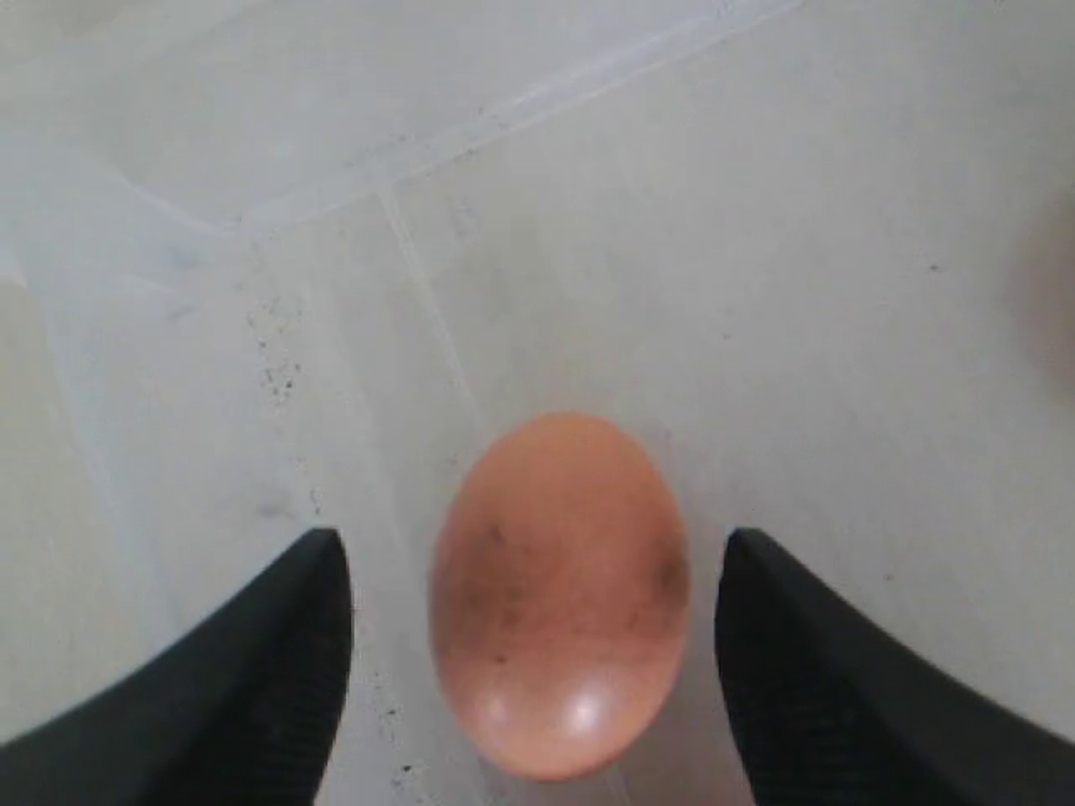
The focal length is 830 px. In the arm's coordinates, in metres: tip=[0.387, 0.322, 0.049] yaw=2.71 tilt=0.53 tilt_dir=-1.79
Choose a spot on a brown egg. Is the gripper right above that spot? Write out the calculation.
Brown egg: pixel (558, 706)
Where the gripper would land: (555, 562)
Gap right in the image ≈ 0.004 m
Gap up in the image ≈ -0.016 m
Image right, in the arm's axes = (cos(yaw), sin(yaw)) = (cos(2.71), sin(2.71)) = (-0.908, 0.418)
Image up, in the arm's axes = (-sin(yaw), cos(yaw)) = (-0.418, -0.908)
Move = gap right · image right + gap up · image up = 0.004 · (-0.908, 0.418) + (-0.016) · (-0.418, -0.908) = (0.003, 0.016) m
New position = tip + move = (0.387, 0.322) + (0.003, 0.016) = (0.390, 0.338) m
Length of the move = √(0.003² + 0.016²) = 0.016 m
Lined up (within 0.02 m)? 0.016 < 0.02, so yes
